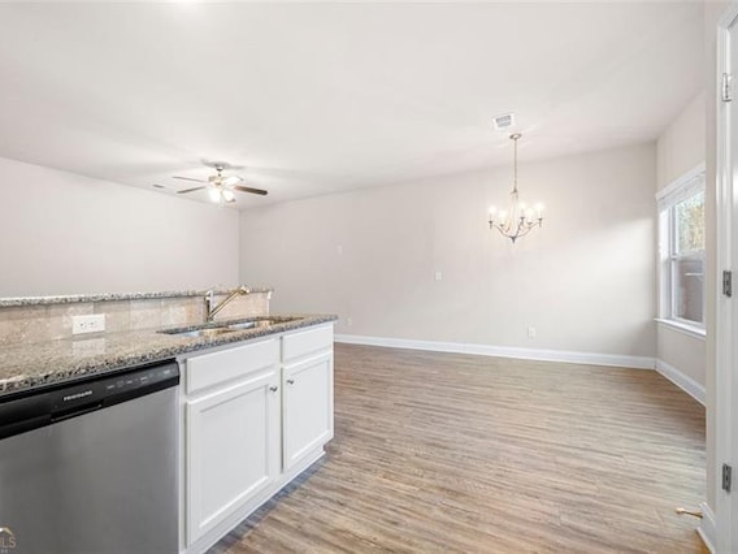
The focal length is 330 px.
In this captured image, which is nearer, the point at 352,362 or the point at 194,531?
the point at 194,531

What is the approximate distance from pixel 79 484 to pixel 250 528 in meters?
0.86

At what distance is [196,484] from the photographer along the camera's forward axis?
130cm

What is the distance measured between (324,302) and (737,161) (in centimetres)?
555

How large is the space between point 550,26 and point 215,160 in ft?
13.0

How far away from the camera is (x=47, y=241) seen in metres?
4.57

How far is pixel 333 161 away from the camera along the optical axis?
15.0 feet

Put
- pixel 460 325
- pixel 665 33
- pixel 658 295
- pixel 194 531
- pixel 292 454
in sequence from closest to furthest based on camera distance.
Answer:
pixel 194 531 → pixel 292 454 → pixel 665 33 → pixel 658 295 → pixel 460 325

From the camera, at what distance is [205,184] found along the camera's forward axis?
17.5 ft

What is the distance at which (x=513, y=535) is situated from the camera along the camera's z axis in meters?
1.55

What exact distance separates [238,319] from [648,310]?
4752 millimetres

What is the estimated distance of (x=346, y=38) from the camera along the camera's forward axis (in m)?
2.23

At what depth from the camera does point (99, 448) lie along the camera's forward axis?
1.00 metres

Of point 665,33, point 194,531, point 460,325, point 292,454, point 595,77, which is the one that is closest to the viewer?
point 194,531

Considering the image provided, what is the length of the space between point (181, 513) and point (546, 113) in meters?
4.06

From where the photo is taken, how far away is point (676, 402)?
3.17 metres

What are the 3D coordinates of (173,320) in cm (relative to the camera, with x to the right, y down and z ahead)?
(-115, 25, 189)

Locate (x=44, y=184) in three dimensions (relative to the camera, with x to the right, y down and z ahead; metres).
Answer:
(-4.65, -1.33, 4.53)

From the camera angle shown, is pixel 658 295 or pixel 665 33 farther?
pixel 658 295

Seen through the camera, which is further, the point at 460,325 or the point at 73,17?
the point at 460,325

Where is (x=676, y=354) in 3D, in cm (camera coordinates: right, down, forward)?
(323, 82, 372)

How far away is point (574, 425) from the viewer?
2695 millimetres

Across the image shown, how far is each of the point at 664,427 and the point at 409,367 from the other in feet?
7.98
